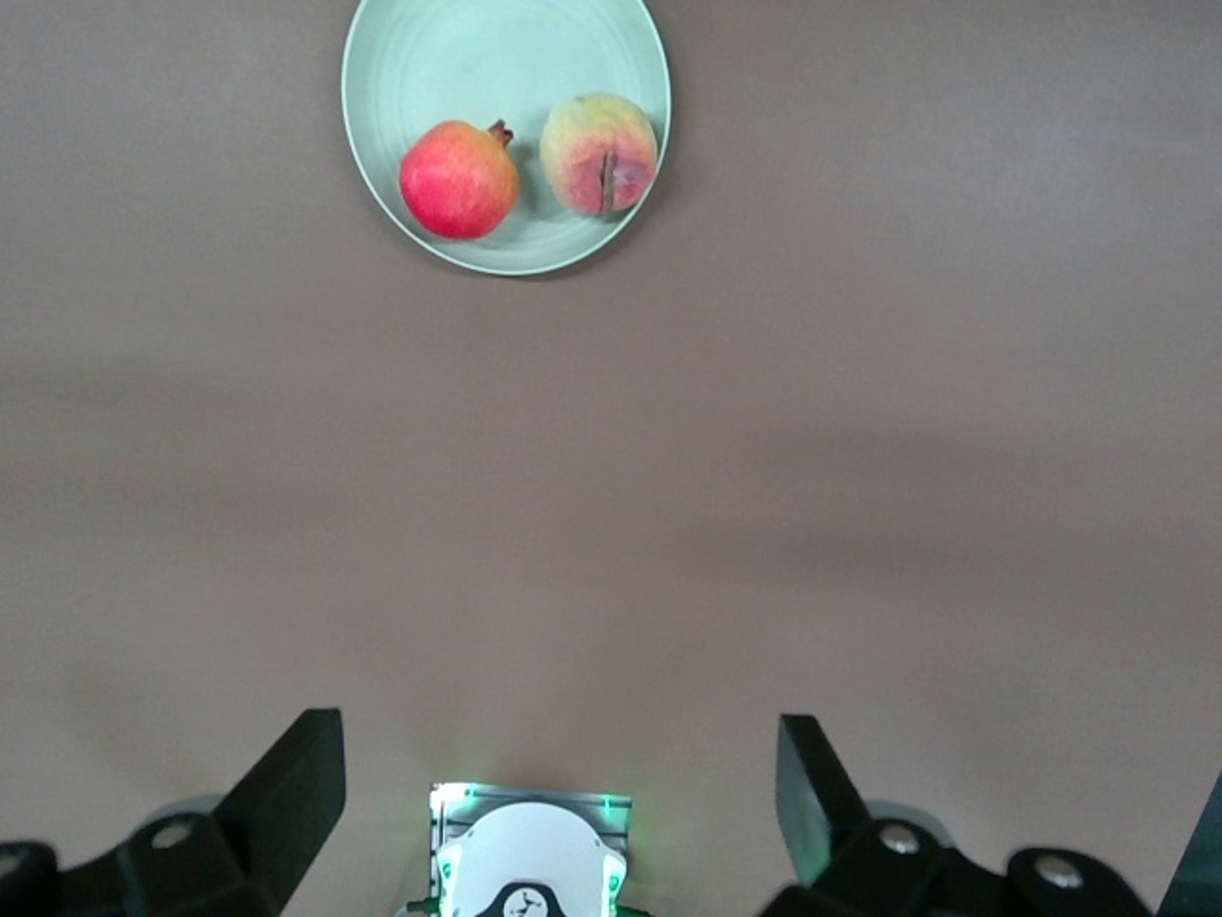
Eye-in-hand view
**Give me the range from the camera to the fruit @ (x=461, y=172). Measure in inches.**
19.1 in.

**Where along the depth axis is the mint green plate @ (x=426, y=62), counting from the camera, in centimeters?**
52.0 cm.

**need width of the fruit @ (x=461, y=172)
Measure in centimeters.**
7.9 cm.

